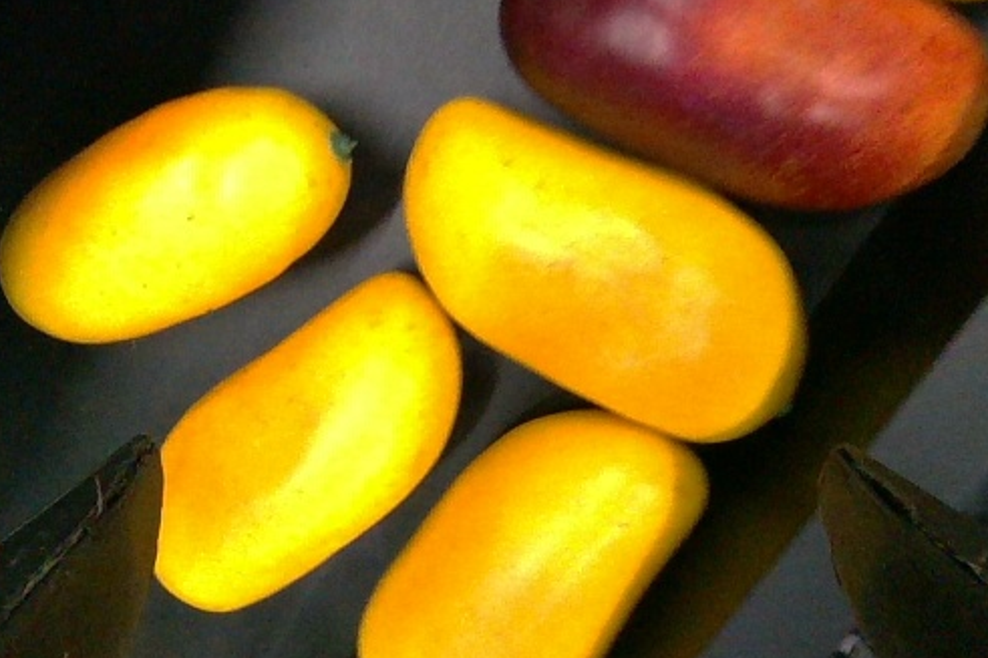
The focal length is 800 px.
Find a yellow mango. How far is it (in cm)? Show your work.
Position in the image: (530, 572)
Opposite edges: (437, 507), (616, 635)
Size in pixels = √((616 - 437)² + (635 - 507)²) = 220 px
Real size ≈ 6.1 cm
Depth = focal length · real size / size in pixels = 800 · 6.1 / 220 = 22.2 cm
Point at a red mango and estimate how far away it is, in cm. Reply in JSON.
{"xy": [747, 49], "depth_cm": 17.4}
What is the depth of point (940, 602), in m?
0.079
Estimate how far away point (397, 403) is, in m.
0.219
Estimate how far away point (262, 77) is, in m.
0.254
